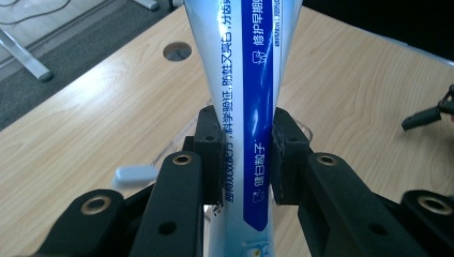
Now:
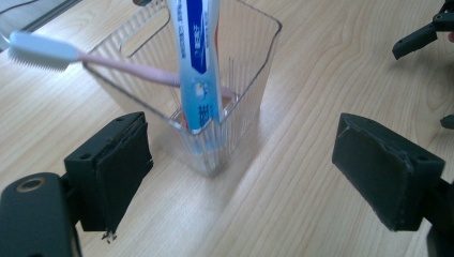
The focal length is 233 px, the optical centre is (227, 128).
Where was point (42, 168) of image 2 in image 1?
hidden
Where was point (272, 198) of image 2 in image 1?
out of view
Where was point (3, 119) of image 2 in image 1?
[48, 172]
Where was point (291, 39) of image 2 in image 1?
[309, 106]
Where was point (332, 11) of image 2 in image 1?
[346, 78]
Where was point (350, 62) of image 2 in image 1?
[362, 134]
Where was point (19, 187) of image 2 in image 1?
on the gripper
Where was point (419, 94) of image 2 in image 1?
[423, 171]
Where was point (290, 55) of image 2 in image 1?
[308, 122]
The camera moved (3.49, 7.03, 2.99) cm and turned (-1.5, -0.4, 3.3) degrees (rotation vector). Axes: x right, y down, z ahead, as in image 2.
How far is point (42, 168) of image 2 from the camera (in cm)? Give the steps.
In image 1: hidden, so can't triangulate
Depth by eye: about 23.3 cm
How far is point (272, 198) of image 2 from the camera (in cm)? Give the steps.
In image 1: out of view, so can't triangulate
Depth by eye: about 21.2 cm
